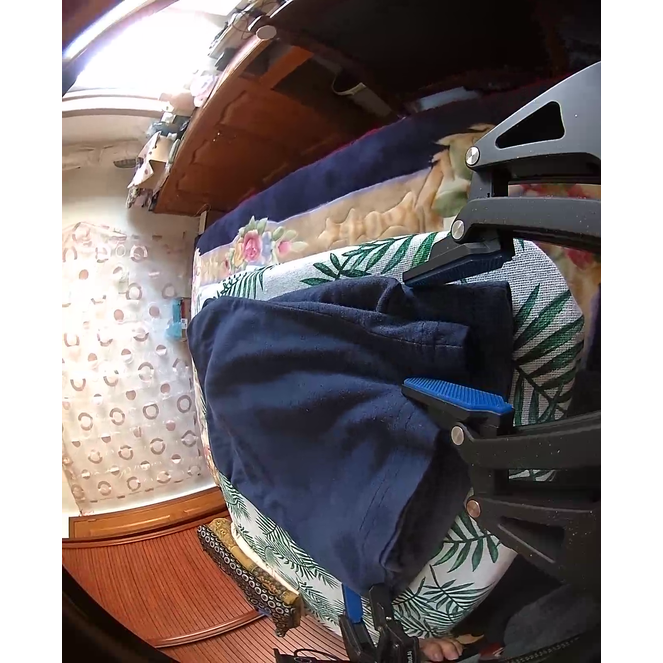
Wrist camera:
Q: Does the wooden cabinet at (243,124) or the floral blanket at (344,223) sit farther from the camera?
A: the wooden cabinet
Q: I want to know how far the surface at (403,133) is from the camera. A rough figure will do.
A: 37 cm
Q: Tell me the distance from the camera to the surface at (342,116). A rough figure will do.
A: 90 cm
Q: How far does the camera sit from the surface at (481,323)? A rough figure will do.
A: 10 cm
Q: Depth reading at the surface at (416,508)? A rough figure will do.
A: 12 cm
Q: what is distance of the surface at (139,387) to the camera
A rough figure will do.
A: 148 cm
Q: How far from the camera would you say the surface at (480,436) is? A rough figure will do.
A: 7 cm
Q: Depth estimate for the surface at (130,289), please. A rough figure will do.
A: 140 cm
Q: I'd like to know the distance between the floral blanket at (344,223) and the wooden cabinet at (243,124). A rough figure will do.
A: 93 cm
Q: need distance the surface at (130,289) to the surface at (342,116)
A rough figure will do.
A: 180 cm
